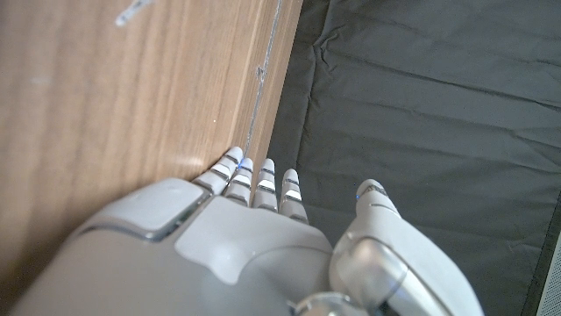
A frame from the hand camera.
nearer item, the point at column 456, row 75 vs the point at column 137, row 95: The point at column 137, row 95
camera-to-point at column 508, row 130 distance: 20.3 inches
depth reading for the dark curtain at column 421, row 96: 20.4 inches
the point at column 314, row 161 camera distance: 21.2 inches
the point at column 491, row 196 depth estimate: 20.9 inches
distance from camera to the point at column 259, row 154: 15.6 inches
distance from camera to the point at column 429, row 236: 21.6 inches
